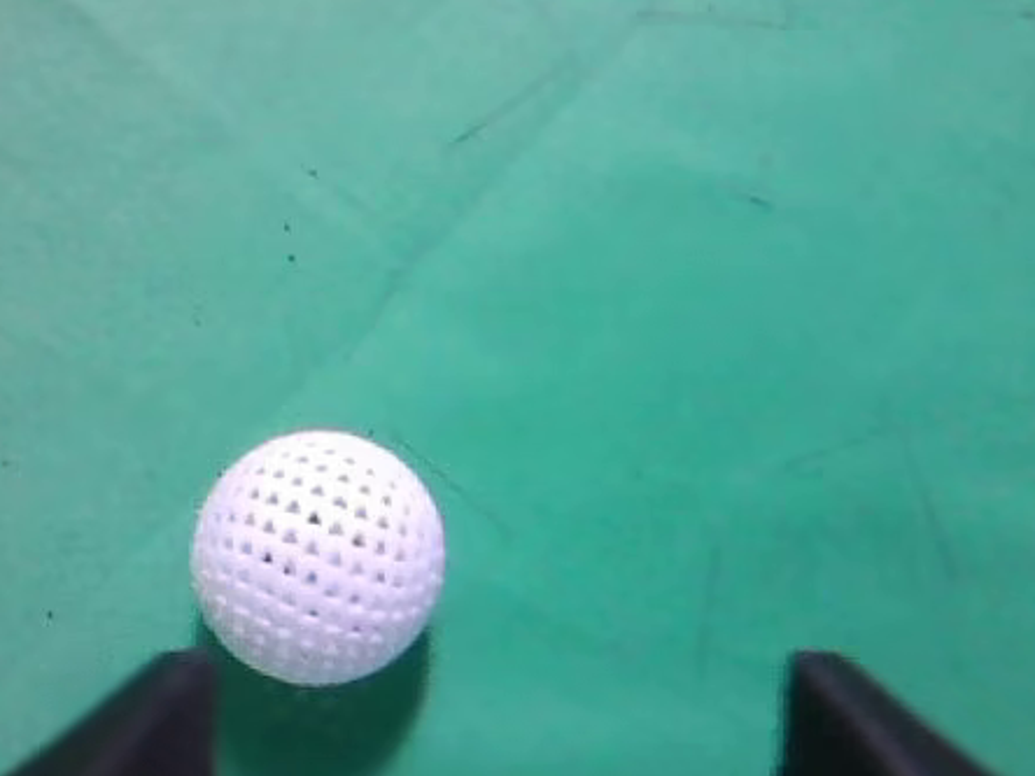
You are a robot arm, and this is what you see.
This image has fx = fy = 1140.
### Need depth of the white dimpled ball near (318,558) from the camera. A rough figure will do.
7 inches from the camera.

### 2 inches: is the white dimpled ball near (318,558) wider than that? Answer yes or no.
no

